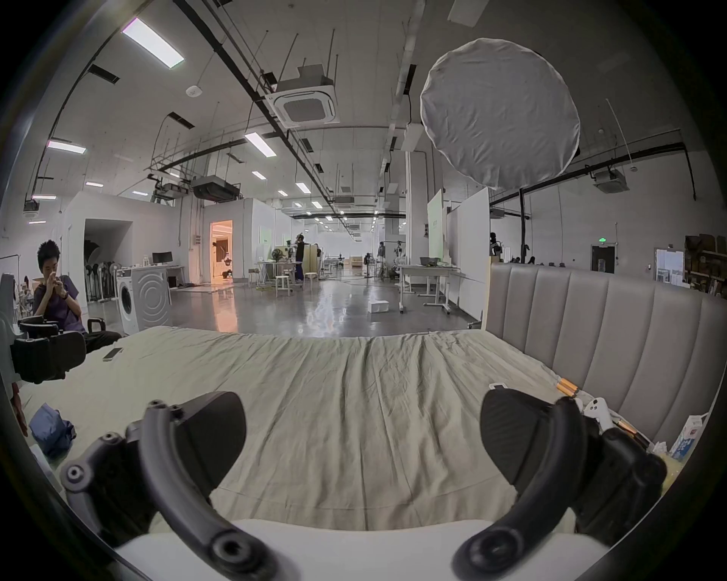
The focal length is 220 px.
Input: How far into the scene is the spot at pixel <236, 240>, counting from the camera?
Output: 628 centimeters.
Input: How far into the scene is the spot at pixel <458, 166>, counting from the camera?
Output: 101 centimeters.
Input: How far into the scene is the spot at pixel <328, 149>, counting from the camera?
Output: 614 centimeters.
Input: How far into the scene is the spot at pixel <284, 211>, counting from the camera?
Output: 727 centimeters.
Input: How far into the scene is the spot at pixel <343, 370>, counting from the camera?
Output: 67 centimeters.
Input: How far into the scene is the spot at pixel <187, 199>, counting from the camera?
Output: 526 centimeters.
